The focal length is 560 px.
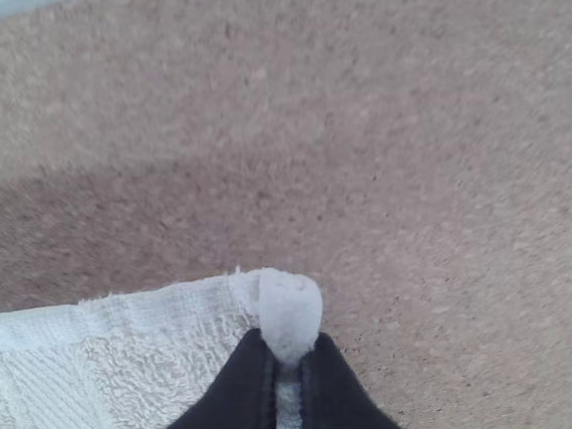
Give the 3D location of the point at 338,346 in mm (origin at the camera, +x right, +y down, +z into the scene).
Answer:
(12, 30, 123)

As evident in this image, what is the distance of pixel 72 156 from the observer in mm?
115

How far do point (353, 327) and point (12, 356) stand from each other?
78mm

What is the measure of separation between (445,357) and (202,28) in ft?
0.309

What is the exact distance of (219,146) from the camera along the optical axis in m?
0.116

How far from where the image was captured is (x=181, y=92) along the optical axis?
11.4 cm

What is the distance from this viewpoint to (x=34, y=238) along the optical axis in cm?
11.7

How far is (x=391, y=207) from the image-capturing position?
0.391 ft

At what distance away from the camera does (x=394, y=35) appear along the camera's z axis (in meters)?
0.114

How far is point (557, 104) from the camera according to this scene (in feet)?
0.386

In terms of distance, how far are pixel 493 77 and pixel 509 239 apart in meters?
0.038

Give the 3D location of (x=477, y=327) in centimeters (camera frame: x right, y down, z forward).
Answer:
(4.6, 2.7, 12.4)

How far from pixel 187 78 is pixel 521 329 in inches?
3.90

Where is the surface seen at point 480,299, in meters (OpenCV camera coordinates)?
(0.046, 0.020, 0.123)

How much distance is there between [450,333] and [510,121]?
52 mm

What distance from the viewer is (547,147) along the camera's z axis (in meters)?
0.119

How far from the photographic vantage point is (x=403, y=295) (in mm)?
122
